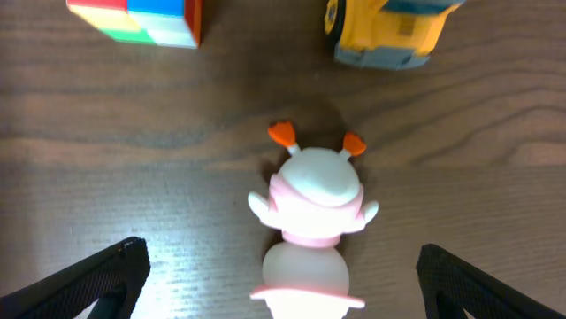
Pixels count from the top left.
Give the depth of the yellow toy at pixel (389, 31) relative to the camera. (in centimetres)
14.7
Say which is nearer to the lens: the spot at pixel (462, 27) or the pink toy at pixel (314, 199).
pink toy at pixel (314, 199)
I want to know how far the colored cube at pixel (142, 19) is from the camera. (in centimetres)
13.3
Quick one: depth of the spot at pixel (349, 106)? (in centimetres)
19.3
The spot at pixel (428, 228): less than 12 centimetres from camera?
no
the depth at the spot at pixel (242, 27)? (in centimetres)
17.9
